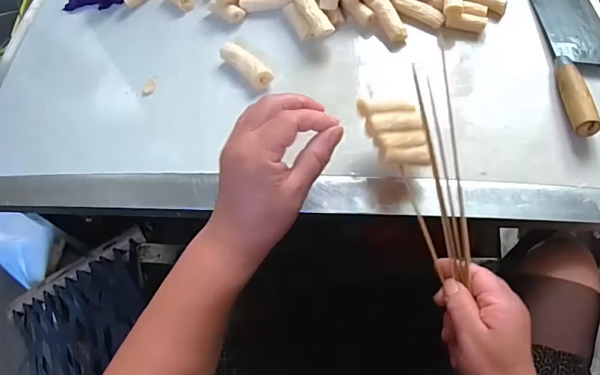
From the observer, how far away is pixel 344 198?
0.426 meters

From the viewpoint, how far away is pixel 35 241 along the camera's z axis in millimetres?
701

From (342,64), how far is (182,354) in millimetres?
336

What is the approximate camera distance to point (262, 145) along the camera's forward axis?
0.330 meters

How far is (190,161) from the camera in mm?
463

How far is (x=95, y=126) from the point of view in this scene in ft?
1.632

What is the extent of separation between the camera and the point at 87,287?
26.45 inches

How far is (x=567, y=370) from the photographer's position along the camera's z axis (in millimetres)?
378

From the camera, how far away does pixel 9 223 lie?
73.5 cm

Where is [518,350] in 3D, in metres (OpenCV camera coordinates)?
(0.156, 0.117, 0.290)

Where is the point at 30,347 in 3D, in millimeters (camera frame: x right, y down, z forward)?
(-456, 244, 631)

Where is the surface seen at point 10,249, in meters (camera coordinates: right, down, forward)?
(-0.538, 0.098, 0.717)

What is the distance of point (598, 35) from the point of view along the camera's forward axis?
1.519ft
